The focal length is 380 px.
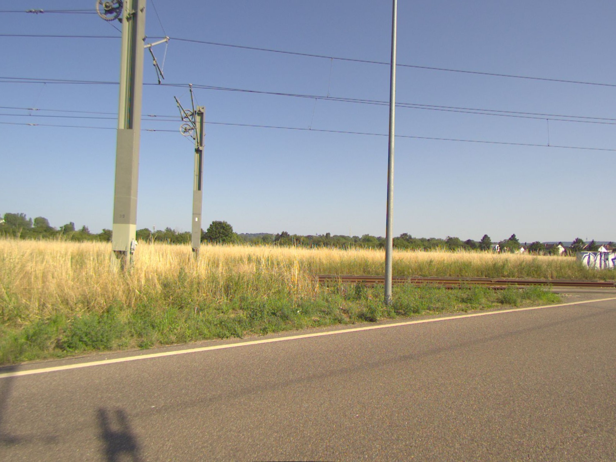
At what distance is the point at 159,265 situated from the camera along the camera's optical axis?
26.5ft

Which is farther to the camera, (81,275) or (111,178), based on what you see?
(111,178)

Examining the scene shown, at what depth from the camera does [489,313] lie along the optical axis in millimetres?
7648

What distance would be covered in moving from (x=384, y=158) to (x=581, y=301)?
19.9 feet

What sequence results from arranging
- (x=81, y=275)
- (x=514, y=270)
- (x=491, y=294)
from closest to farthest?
(x=81, y=275)
(x=491, y=294)
(x=514, y=270)

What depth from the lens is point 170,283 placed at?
721 centimetres

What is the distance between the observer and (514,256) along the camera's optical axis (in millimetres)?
19252

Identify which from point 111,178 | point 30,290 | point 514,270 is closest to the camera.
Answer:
point 30,290

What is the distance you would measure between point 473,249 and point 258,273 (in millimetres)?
16320

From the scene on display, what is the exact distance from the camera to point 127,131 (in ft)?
26.2

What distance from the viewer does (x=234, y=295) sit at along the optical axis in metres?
6.94

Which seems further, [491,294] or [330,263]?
[330,263]

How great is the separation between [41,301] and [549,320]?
874cm

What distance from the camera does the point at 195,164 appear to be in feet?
56.2

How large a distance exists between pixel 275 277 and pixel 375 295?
2.17 m

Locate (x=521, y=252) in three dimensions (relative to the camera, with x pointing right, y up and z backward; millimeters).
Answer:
(10902, -1084, -19751)

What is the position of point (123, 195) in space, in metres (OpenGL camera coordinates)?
(-3.90, 0.71, -7.88)

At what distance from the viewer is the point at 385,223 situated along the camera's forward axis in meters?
8.07

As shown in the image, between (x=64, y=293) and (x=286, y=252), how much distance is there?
11.3 m

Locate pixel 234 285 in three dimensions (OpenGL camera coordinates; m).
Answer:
(-1.45, -1.03, -7.40)

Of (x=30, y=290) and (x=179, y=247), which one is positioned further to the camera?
(x=179, y=247)

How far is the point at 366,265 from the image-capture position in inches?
681

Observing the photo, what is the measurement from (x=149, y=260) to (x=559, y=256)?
63.7ft
